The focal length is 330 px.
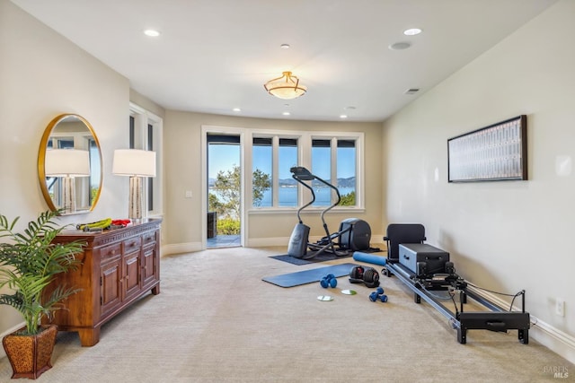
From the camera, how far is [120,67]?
420 cm

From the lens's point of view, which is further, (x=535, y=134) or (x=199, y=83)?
(x=199, y=83)

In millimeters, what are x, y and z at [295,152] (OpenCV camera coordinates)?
(177, -918, 7719)

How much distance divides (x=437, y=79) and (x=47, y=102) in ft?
15.2

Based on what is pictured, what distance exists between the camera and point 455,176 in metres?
4.30

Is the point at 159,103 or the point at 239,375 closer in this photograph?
the point at 239,375

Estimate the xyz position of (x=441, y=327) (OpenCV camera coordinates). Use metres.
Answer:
(1.42, 1.26, 3.06)

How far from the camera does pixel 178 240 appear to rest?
6.65m

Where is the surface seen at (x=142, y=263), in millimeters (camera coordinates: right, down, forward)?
(-1612, 798, 3693)

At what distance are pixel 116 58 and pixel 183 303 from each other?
2.96 meters

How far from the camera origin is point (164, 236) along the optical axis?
6488 millimetres

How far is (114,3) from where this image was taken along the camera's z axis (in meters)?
2.71

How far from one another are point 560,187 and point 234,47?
129 inches

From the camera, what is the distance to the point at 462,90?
164 inches

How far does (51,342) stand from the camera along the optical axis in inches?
95.7

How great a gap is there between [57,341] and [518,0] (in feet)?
15.6

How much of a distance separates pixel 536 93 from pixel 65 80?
4460 mm

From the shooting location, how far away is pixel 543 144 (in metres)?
2.85

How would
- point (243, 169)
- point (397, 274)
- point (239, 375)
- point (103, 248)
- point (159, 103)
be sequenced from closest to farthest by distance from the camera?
point (239, 375), point (103, 248), point (397, 274), point (159, 103), point (243, 169)

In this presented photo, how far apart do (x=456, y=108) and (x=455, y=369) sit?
3236mm

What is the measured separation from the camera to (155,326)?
313cm

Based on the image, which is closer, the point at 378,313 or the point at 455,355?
the point at 455,355

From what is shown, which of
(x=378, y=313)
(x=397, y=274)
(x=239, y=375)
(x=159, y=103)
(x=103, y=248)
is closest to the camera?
(x=239, y=375)
